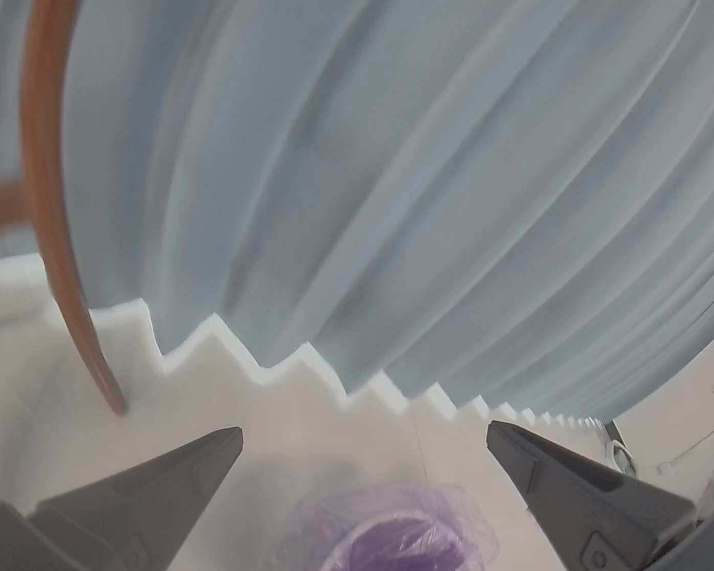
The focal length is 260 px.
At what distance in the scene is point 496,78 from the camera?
0.273m

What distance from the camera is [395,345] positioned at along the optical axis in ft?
1.607

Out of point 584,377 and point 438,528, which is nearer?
point 438,528

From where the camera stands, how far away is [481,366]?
2.124ft

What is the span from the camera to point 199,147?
0.764 feet

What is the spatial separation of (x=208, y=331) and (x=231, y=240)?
234 mm

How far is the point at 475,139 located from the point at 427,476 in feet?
2.427

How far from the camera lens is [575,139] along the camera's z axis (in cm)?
25.7

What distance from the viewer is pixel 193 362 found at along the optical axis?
454mm

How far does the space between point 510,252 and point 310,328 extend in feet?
1.368

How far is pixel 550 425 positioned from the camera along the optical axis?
3.177 ft

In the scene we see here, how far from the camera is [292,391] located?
54.2 centimetres

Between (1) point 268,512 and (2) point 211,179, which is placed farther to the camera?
(1) point 268,512

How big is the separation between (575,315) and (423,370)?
1.249 ft

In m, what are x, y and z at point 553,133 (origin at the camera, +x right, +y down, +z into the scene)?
(0.258, -0.204, 0.270)

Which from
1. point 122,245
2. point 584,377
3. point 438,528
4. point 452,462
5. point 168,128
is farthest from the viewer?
point 584,377

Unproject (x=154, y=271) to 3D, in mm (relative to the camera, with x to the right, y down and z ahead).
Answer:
(-366, -28, 406)

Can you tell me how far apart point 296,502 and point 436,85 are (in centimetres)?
65.4

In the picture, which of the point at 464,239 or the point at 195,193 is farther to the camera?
the point at 464,239

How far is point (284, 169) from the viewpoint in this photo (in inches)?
13.31

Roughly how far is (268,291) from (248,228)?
0.359 feet

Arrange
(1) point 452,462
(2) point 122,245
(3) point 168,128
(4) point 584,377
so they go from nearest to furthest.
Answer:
1. (3) point 168,128
2. (2) point 122,245
3. (1) point 452,462
4. (4) point 584,377

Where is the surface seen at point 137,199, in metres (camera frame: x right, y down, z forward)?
(-0.319, -0.129, 0.306)
